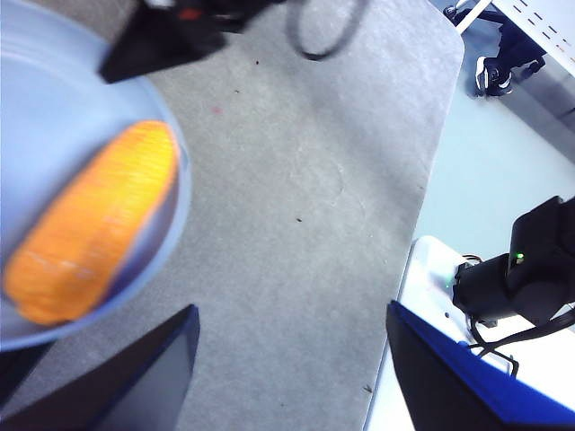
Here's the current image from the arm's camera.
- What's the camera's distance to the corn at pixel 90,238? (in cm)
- 25 cm
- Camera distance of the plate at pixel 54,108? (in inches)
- 12 in
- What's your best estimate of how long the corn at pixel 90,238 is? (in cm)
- 16 cm
